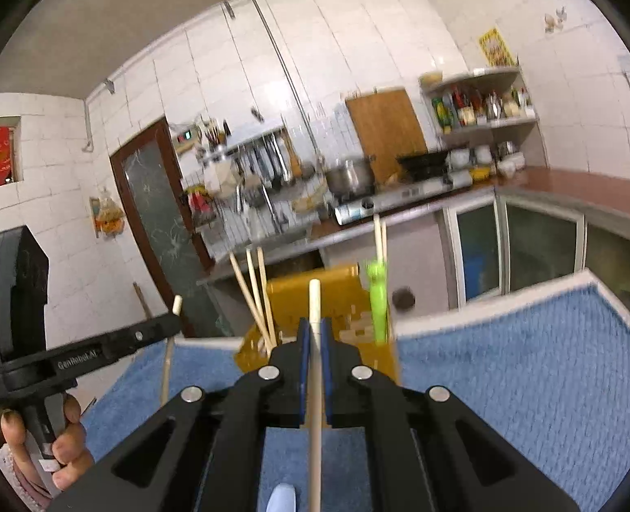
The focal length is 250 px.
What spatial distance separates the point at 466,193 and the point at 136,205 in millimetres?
2225

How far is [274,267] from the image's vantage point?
3.870ft

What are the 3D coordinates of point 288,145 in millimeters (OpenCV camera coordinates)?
(-162, -686, 1444)

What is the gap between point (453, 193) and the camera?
3.367ft

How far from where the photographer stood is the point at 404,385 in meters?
0.266

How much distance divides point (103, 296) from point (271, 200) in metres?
1.536

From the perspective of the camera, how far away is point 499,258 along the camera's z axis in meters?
1.074

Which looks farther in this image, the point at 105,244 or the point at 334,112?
the point at 105,244

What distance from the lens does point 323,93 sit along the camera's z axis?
137.6 centimetres

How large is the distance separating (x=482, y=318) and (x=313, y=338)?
0.317 metres

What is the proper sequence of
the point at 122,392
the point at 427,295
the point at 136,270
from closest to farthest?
the point at 122,392, the point at 427,295, the point at 136,270

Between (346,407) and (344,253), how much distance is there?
105.5 cm

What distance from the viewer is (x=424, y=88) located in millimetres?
1302

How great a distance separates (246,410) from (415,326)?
355mm

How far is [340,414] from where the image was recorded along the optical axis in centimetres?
6.4

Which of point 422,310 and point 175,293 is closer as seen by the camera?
point 422,310

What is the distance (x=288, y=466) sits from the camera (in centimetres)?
20.0

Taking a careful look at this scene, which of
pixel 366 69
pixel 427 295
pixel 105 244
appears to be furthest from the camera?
pixel 105 244

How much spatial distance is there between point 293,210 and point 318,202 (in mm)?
163

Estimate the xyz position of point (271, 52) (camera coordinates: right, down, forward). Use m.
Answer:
(-0.288, -1.378, 1.273)

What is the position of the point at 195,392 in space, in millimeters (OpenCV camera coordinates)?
(-38, 44, 65)

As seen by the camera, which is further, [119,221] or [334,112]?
[119,221]

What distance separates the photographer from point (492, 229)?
3.383 feet
